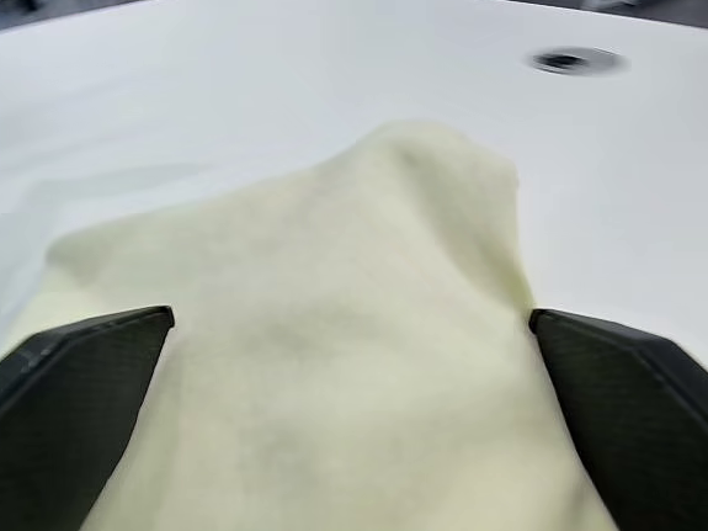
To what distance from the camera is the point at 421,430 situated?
74 mm

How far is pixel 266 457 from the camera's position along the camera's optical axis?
0.073 m

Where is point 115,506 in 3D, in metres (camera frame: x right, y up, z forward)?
(-0.047, -0.047, 0.070)

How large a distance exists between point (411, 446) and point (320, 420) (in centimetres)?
1.9

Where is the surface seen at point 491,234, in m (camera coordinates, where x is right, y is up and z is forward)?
(0.040, 0.009, 0.109)

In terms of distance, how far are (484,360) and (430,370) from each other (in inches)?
0.54

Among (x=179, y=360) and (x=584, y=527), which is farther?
(x=179, y=360)

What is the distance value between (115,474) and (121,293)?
0.054 m

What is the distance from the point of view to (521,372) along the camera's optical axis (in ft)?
0.277

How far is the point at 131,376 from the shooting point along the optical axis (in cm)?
8.0

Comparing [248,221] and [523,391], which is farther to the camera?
[248,221]

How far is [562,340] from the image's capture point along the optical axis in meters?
0.082

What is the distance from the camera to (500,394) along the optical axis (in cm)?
8.0

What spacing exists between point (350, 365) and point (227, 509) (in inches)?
1.43

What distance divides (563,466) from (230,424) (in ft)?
0.227

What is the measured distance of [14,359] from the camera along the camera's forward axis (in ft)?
0.195

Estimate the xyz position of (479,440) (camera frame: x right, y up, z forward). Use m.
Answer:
(0.026, -0.036, 0.073)

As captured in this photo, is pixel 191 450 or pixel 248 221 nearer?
pixel 191 450

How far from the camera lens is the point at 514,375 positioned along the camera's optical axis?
0.084 meters

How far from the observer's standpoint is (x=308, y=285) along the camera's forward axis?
0.320 feet
